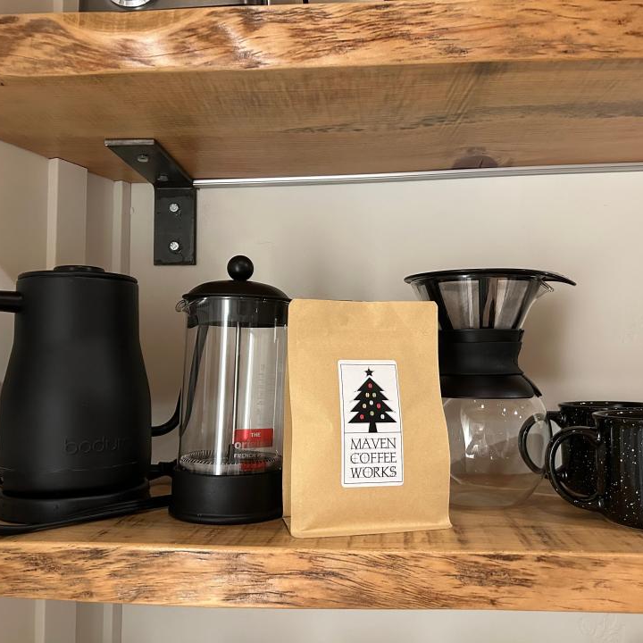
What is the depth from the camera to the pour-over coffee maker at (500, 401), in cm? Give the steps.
Opposite edges: (489, 267), (489, 506)
Real span parallel to the image plane ≈ 26.6 cm
Apparent span = 506 - 267 = 239 px
Focal length ≈ 620 px
Distance from the camera = focal length * real span / apparent span = 620 * 26.6 / 239 = 69.0 cm
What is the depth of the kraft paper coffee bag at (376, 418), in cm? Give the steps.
Opposite edges: (366, 301), (366, 534)
Real span parallel to the image plane ≈ 23.2 cm
Apparent span = 534 - 301 = 233 px
Distance from the camera = focal length * real span / apparent span = 620 * 23.2 / 233 = 61.7 cm
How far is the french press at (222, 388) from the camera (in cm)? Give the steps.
Opposite edges: (237, 255), (227, 523)
Real span parallel to the image plane ≈ 29.8 cm
Apparent span = sqrt((237 - 227)^2 + (523 - 255)^2) = 268 px
Distance from the camera = focal length * real span / apparent span = 620 * 29.8 / 268 = 68.9 cm
